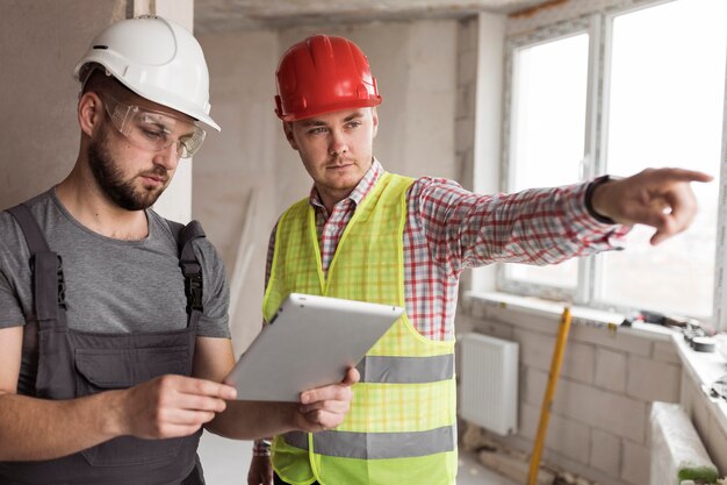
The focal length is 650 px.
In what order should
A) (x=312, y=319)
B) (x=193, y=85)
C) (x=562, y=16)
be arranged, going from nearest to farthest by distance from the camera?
(x=312, y=319) → (x=193, y=85) → (x=562, y=16)

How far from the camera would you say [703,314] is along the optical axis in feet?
11.0

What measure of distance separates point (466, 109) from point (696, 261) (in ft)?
5.89

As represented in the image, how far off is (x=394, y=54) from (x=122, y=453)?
380 centimetres

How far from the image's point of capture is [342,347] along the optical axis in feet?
3.84

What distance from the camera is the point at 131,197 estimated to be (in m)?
1.43

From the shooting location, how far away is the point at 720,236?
3201mm

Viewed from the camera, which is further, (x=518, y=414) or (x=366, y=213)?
(x=518, y=414)

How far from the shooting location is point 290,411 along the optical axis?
1.44 meters

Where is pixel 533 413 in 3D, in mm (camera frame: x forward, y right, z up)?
(4082, 1065, -1068)

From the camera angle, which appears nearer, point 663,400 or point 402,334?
point 402,334

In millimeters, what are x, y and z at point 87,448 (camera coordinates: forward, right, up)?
(1250, -528, -394)

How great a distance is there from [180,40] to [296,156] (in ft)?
11.8

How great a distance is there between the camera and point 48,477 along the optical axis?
1.30m

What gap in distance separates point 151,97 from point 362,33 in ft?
11.8

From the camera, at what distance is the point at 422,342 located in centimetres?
161

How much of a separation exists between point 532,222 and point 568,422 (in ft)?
9.97

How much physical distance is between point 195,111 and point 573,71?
319 centimetres

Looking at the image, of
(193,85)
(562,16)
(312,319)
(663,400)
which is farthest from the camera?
(562,16)

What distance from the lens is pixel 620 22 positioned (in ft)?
12.5

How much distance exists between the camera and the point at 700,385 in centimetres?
234

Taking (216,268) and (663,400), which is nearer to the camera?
(216,268)

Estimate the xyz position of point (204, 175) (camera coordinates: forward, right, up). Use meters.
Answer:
(5.36, -1.30, 0.55)
